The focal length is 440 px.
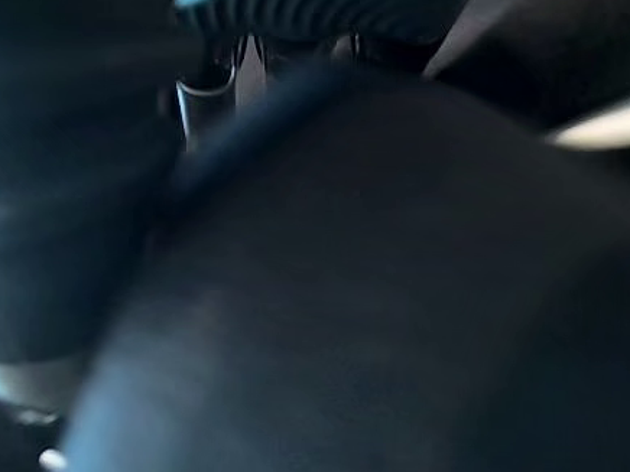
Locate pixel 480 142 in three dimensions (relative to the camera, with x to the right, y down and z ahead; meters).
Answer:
(0.027, -0.015, 0.080)

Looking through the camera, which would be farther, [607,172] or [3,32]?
[607,172]

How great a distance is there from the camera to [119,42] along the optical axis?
0.158 ft

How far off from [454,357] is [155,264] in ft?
0.149

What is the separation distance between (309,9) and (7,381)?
0.249 ft

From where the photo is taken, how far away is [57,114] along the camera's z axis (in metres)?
0.048

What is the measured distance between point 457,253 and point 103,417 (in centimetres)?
5.7

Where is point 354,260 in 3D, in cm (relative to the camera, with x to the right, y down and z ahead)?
(0.6, 0.4, 6.8)

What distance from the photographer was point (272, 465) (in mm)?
53

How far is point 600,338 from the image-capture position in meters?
0.063

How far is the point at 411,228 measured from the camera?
0.233ft

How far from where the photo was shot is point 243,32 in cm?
7.4

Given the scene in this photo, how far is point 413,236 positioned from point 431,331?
15 mm

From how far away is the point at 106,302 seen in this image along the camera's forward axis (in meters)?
0.063

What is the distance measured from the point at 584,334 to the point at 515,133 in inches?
1.44

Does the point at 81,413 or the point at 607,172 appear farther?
the point at 607,172

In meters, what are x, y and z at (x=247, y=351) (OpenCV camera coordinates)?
(-0.009, 0.016, 0.060)

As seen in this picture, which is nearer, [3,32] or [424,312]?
[3,32]

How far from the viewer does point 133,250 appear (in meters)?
0.064

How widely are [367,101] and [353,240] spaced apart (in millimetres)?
29

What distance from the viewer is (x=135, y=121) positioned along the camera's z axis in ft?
0.180
